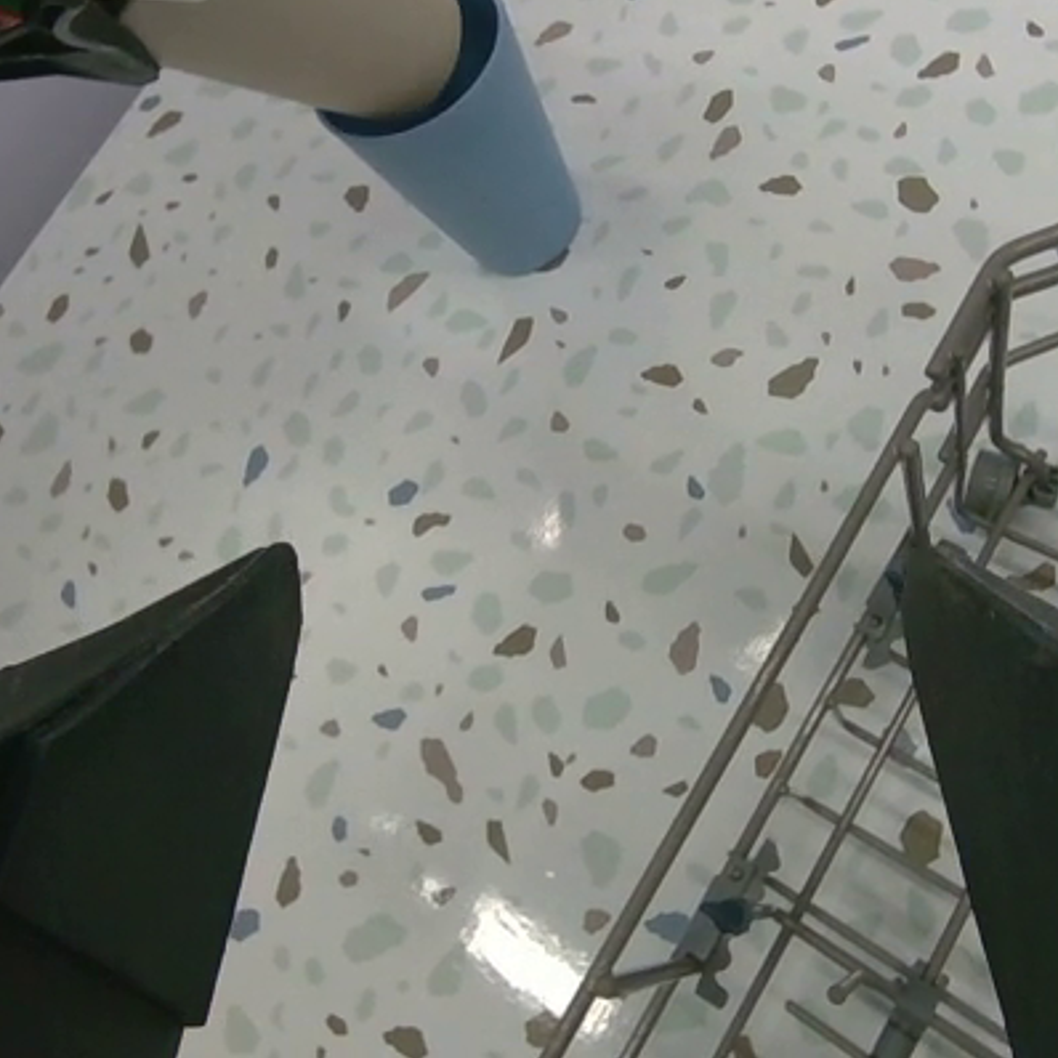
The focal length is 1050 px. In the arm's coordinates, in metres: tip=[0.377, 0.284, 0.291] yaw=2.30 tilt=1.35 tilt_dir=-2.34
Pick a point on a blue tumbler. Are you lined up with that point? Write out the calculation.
Blue tumbler: pixel (471, 158)
Going straight down, the gripper lands at: (755, 726)
Gap right in the picture ≈ -0.110 m
Gap up in the picture ≈ 0.245 m
Picture right, in the arm's axes = (cos(yaw), sin(yaw)) = (cos(2.30), sin(2.30)) = (-0.666, 0.746)
Picture up, in the arm's axes = (-sin(yaw), cos(yaw)) = (-0.746, -0.666)
Move = gap right × picture right + gap up × picture up = -0.110 × (-0.666, 0.746) + 0.245 × (-0.746, -0.666) = (-0.110, -0.245) m
New position = tip + move = (0.377, 0.284) + (-0.110, -0.245) = (0.267, 0.039) m
Distance to move = √((-0.110)² + (-0.245)²) = 0.269 m
Lined up (within 0.02 m)? 0.269 ≥ 0.02, so no
